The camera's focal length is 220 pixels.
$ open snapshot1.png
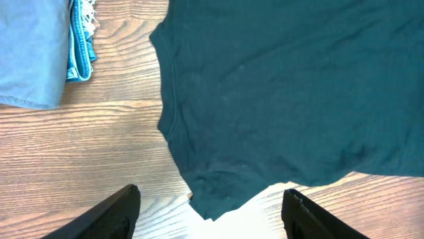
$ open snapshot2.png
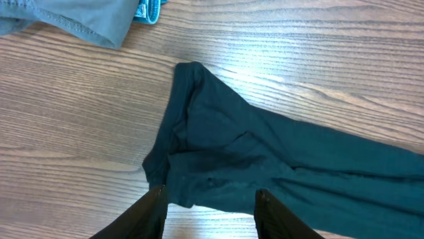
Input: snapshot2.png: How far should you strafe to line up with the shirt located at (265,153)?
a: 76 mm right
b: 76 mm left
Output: a
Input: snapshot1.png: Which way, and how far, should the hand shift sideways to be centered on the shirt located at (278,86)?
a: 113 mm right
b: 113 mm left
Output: a
